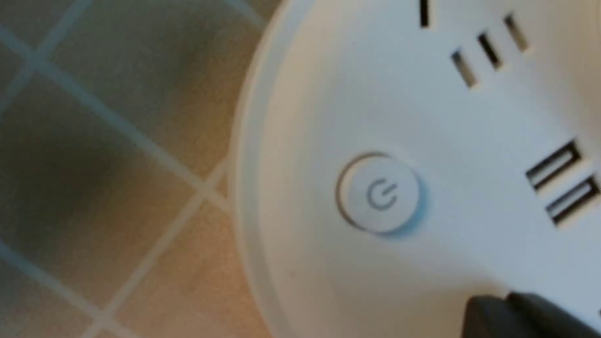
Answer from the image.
Prompt: From the camera's viewpoint, is pixel (99, 241) closer in than pixel (305, 182)?
A) No B) Yes
Response: A

Prompt: What depth does the camera see pixel (28, 10) at?
A) 24 cm B) 47 cm C) 92 cm D) 12 cm
Response: D

Prompt: between pixel (514, 60) and pixel (189, 208) which is further from camera
A) pixel (514, 60) B) pixel (189, 208)
Response: B

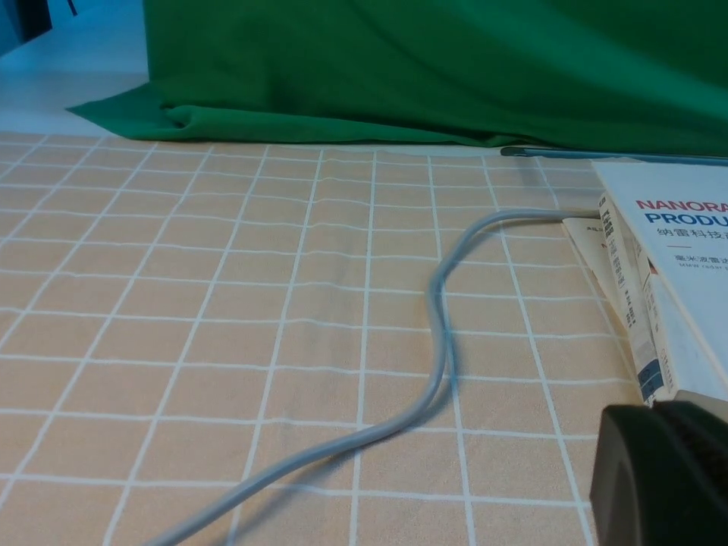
Prompt: From the camera's viewpoint, is pixel (104, 26) closer in than pixel (504, 191)?
A) No B) Yes
Response: A

Prompt: What depth does the camera see pixel (528, 430) at?
A) 31 cm B) 18 cm
Response: A

Prompt: between pixel (488, 491) and pixel (58, 221) which is further from camera
A) pixel (58, 221) B) pixel (488, 491)
Response: A

